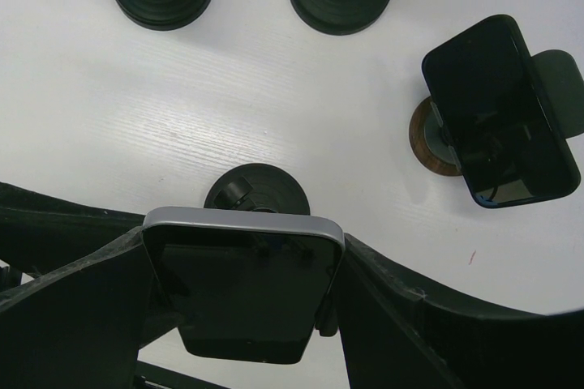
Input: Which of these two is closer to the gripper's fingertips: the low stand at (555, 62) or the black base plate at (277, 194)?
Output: black base plate
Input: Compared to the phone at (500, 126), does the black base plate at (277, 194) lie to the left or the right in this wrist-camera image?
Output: left
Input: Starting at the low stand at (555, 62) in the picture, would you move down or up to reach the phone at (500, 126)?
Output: down
